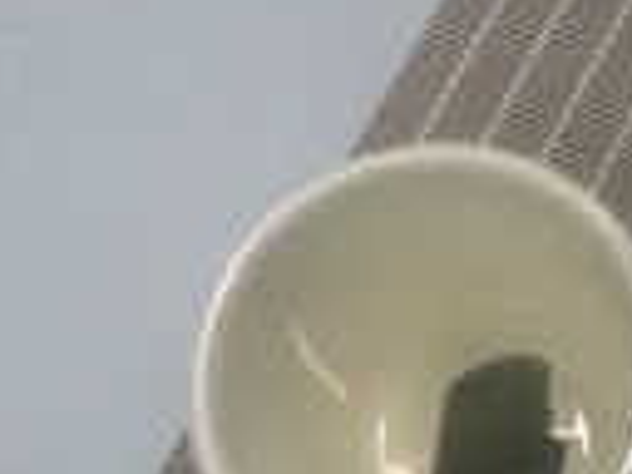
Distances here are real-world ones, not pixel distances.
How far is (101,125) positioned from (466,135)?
0.268ft

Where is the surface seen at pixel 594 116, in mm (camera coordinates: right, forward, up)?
(58, 220, 25)

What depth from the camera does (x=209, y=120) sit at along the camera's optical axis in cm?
24.6

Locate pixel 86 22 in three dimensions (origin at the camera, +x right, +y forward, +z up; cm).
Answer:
(-5.0, 26.6, 4.8)

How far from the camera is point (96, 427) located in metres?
0.224

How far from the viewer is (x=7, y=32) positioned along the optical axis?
0.271 metres

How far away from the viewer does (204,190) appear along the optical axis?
0.239m

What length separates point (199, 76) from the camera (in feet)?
0.824

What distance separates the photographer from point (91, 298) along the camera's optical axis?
0.775ft

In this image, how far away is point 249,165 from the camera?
238 mm

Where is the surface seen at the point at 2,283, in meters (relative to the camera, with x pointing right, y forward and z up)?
(-0.065, 0.244, -0.011)

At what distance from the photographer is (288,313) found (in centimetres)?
13.2

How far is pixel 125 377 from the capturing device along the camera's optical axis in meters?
0.227
